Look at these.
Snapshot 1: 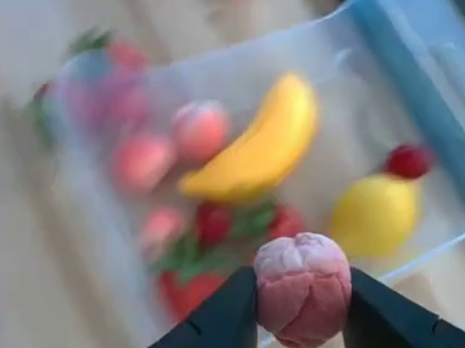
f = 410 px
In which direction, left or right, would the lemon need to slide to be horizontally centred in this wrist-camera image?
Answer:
Left.
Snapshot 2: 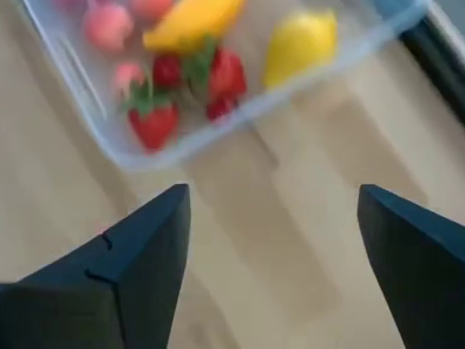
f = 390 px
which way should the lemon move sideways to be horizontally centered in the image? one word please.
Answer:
Left.
